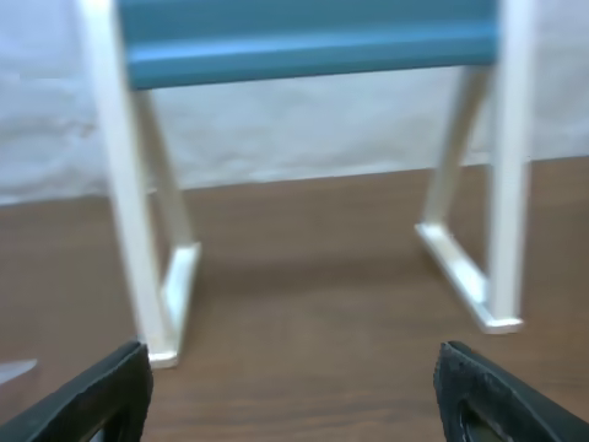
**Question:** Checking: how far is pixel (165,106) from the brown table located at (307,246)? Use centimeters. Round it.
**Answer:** 29

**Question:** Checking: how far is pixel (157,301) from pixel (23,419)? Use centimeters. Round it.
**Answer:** 26

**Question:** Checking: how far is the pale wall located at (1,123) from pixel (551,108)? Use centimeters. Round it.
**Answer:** 81

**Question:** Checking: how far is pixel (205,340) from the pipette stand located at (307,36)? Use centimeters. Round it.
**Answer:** 26

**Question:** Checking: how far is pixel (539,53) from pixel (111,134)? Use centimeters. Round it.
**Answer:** 60

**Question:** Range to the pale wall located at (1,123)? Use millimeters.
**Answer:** 556

